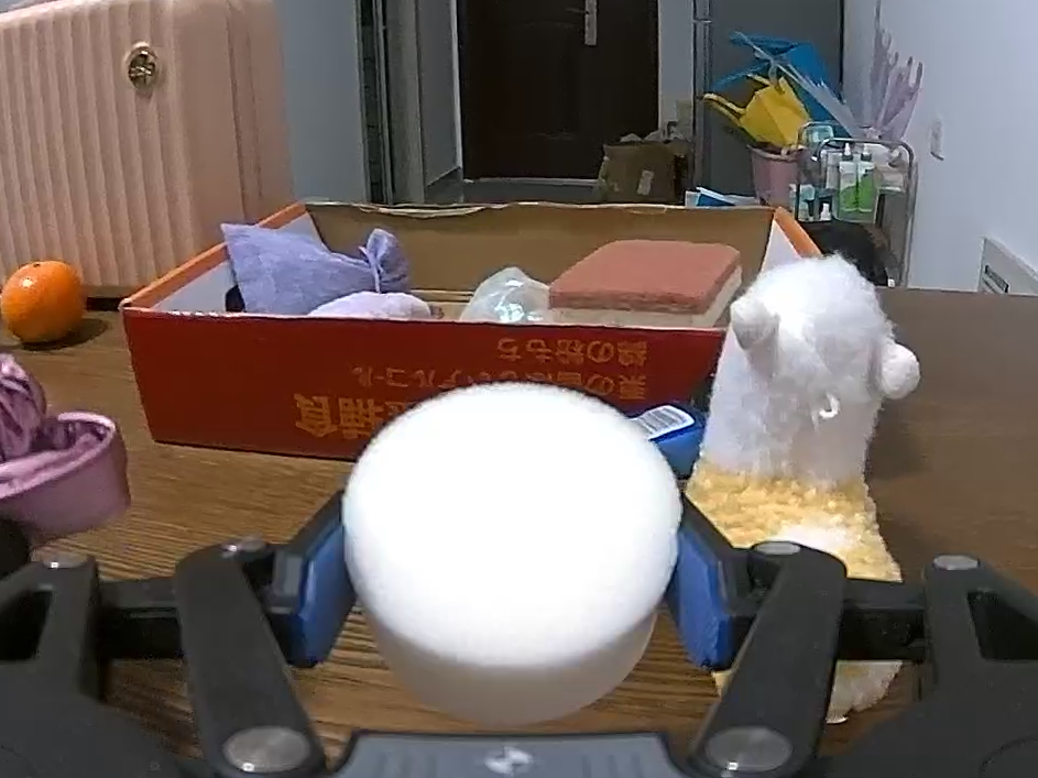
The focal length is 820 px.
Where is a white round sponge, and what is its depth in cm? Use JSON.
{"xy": [512, 518], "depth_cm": 11.0}
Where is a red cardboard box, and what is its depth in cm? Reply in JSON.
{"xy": [219, 379], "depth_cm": 35.2}
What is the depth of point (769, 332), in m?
0.21
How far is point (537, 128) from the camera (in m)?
4.83
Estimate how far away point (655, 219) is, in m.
0.52
